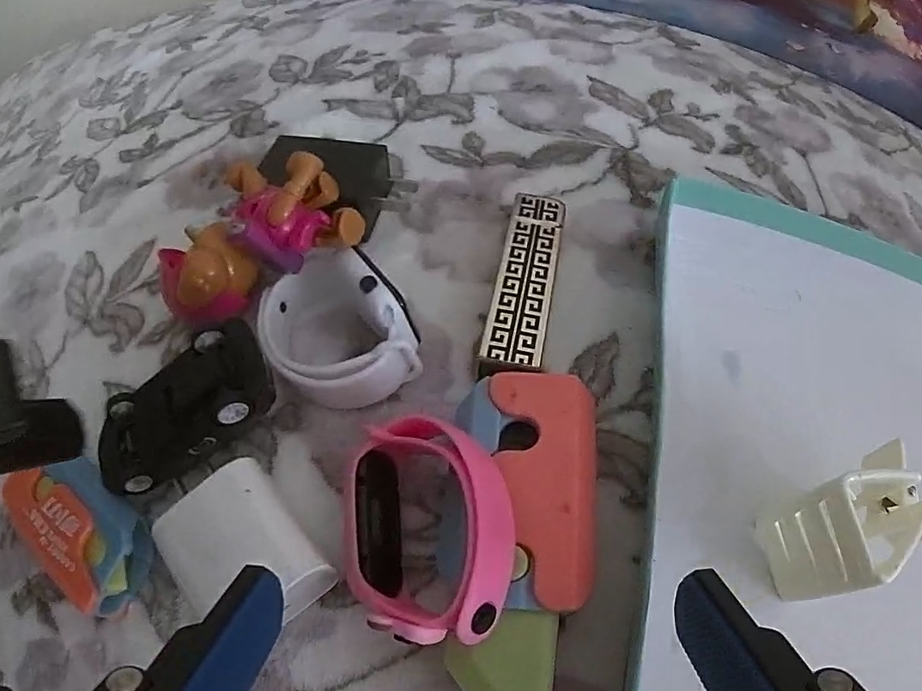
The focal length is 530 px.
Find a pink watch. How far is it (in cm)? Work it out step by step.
Position in the image: (371, 489)
Edge pixels: (430, 417), (430, 644)
Span in pixels = 644 − 417 = 227 px
True span ≈ 6.0 cm
Distance = focal length × true span / span in pixels = 530 × 6.0 / 227 = 14.0 cm
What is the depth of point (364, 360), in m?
0.157
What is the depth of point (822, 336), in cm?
18.2
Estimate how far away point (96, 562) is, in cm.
13.4
